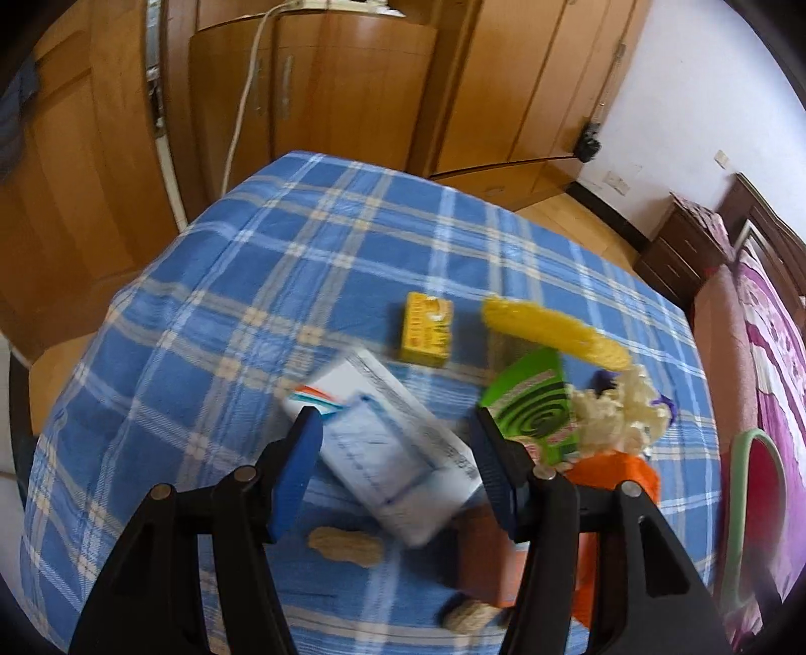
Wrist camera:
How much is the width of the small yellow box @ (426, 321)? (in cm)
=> about 2.7 centimeters
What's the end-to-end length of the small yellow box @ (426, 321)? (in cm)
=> about 4.2 centimeters
